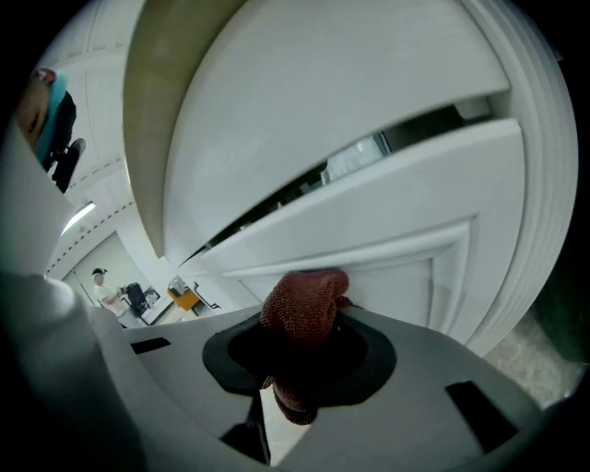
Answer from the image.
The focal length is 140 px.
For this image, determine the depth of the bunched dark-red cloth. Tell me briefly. Estimated at 6.7 centimetres.
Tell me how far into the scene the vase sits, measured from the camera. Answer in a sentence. The camera can't see the vase from here.
